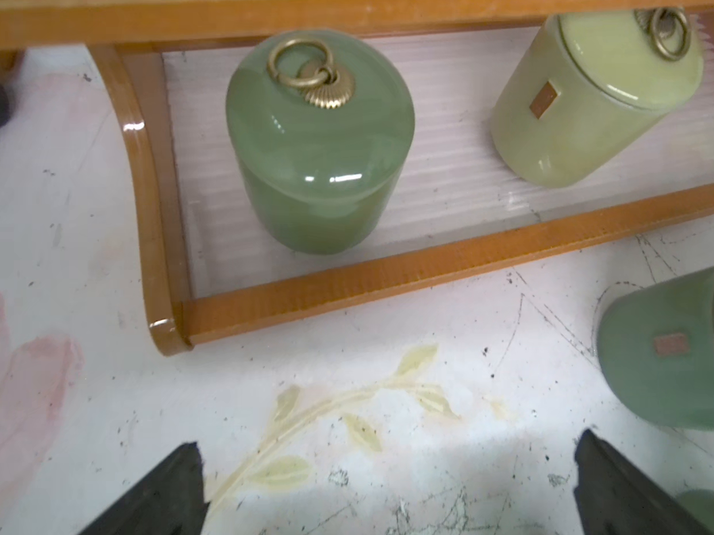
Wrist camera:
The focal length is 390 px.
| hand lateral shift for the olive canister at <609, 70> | right: 0.10 m |
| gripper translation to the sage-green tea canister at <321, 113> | left: 0.03 m, then up: 0.06 m, then forward: 0.09 m |
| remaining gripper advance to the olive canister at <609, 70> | 0.13 m |
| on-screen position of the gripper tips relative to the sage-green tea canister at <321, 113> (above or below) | below |
